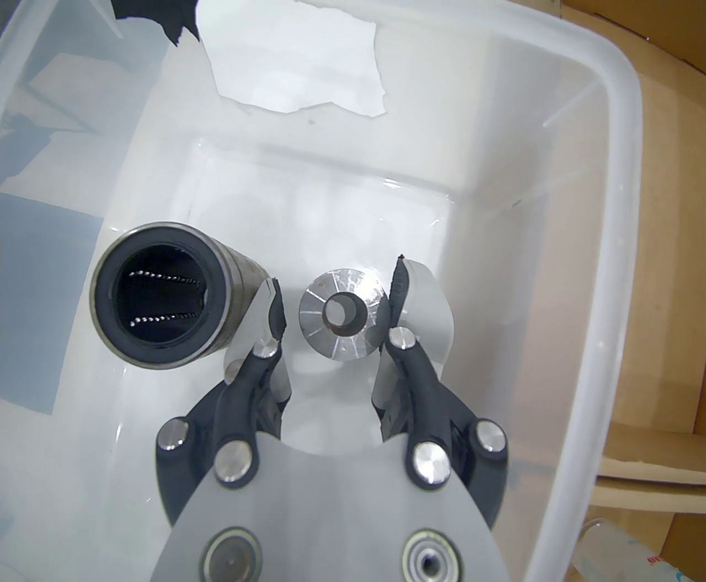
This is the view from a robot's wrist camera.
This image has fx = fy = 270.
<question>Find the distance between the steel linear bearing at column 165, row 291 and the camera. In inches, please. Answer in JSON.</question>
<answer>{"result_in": 4.3}</answer>
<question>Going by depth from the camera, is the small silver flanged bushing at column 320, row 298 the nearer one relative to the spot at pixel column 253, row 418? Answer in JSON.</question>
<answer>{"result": false}</answer>
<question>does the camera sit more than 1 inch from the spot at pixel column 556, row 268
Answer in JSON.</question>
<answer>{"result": true}</answer>
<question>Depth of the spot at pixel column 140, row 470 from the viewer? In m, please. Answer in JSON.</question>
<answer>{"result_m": 0.149}</answer>
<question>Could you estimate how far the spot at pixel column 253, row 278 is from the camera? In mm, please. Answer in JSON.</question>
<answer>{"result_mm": 116}</answer>
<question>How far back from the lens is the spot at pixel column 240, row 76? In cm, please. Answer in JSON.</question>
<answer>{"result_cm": 11.3}</answer>
